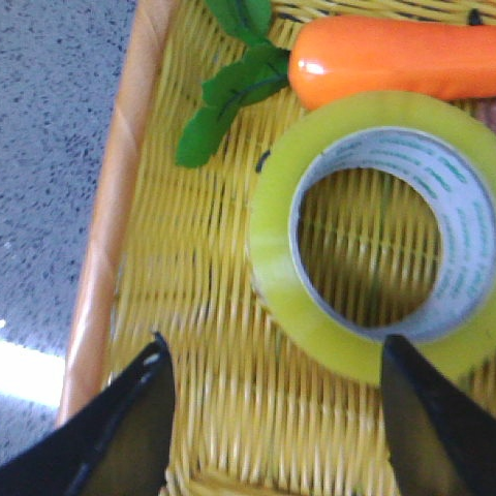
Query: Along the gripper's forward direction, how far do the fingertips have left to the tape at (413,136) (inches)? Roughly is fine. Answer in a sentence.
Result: The tape at (413,136) lies ahead of the gripper tips, along the gripper axis, by 4 inches.
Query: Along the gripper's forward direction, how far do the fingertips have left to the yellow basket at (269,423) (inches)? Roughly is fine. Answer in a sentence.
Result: The yellow basket at (269,423) lies ahead of the gripper tips, along the gripper axis, by 3 inches.
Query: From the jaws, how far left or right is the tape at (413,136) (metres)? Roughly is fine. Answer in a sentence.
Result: The lateral shift required before the jaws line up with the tape at (413,136) is 0.06 metres to the right.
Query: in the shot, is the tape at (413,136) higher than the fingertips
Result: Yes.
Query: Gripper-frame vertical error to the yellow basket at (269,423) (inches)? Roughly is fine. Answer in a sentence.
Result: The up/down offset of the yellow basket at (269,423) from the tool axis, in the gripper's frame, is 3 inches down.
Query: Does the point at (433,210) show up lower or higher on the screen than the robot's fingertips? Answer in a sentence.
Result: The point at (433,210) is higher in the image.
